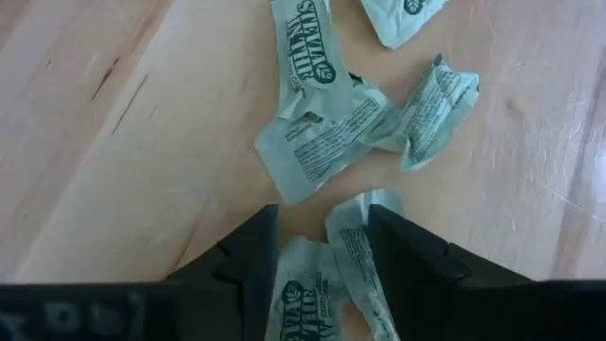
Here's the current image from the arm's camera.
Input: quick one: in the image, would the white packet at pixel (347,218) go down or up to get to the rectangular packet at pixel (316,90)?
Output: up
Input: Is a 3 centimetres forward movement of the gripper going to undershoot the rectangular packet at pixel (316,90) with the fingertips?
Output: no
